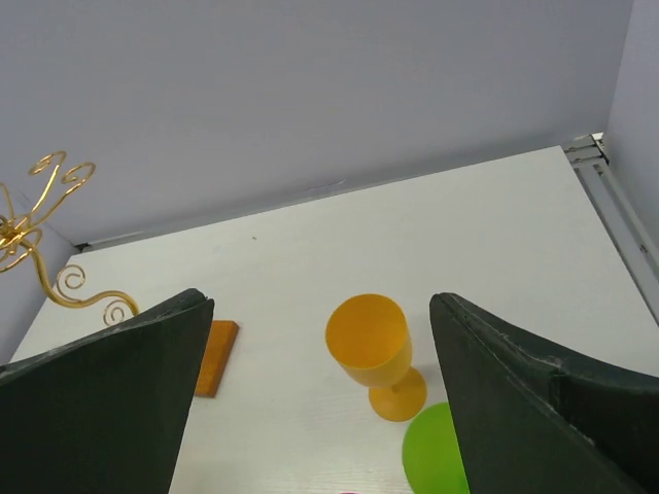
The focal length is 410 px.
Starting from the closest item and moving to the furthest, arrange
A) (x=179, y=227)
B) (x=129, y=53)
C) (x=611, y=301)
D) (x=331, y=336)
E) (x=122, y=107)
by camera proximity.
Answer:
(x=331, y=336) < (x=611, y=301) < (x=129, y=53) < (x=122, y=107) < (x=179, y=227)

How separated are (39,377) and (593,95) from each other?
0.791m

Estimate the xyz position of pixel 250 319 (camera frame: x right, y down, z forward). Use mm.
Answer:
(-126, 125, 671)

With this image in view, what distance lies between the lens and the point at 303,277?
2.268 feet

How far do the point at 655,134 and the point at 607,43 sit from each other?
0.505ft

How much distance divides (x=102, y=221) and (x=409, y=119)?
2.445ft

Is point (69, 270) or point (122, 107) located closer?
point (122, 107)

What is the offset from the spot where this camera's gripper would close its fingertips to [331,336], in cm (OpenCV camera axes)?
(0.7, 7.5, 26.2)

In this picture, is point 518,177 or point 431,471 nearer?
point 431,471

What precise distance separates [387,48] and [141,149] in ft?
1.628

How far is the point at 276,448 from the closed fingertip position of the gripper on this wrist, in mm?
450

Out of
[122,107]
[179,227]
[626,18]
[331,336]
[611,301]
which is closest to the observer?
[331,336]

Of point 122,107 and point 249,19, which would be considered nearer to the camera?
point 249,19

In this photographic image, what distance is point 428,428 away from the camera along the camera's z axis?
12.57 inches

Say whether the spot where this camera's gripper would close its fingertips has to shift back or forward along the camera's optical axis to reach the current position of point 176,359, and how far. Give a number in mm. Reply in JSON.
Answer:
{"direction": "back", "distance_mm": 37}

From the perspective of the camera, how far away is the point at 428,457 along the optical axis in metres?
0.307

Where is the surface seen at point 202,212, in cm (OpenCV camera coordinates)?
(-28.1, -7.1, 91.2)

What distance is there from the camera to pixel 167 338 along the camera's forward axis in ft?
0.350

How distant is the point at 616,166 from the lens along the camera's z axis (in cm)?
64.1

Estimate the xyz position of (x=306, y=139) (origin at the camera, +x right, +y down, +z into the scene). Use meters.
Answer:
(-0.038, -0.192, 0.741)

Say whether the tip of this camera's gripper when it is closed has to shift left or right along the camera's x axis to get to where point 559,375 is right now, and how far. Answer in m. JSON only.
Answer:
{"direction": "right", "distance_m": 0.042}

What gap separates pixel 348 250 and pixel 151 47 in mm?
448

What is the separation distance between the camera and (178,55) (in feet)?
2.059

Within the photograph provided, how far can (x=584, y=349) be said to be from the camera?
0.471m

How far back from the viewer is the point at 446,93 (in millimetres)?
656

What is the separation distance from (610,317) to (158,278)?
767 mm

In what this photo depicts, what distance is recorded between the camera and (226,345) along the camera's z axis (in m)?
0.635
